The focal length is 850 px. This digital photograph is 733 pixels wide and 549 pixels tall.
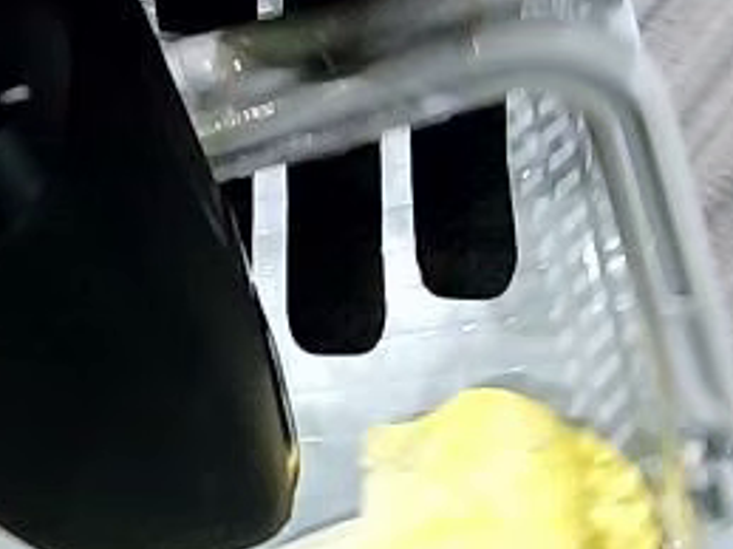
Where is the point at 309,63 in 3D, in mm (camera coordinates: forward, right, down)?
(90, -6, -23)

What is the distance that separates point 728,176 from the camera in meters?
0.68

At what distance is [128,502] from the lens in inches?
3.23

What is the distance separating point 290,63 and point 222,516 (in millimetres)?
48

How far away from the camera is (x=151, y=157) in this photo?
0.07 metres

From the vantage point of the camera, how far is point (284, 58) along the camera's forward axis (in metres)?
0.09

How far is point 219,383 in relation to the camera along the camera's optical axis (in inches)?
3.12

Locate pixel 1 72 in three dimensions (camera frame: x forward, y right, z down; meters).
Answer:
(0.053, -0.024, -0.013)

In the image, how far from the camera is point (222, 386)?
0.08 metres

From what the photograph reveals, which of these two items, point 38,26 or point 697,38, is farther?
point 697,38

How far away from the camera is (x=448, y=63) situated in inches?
3.59

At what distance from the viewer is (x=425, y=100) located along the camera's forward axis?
0.09 m

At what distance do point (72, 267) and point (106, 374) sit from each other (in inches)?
0.48

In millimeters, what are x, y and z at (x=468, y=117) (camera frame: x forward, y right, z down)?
(108, 13, -20)

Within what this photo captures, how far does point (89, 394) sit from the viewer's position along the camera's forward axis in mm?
71

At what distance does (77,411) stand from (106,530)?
0.73 inches

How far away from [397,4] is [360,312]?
2.26 inches

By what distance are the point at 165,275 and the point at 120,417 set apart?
0.01 m

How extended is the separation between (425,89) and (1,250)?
0.05 meters
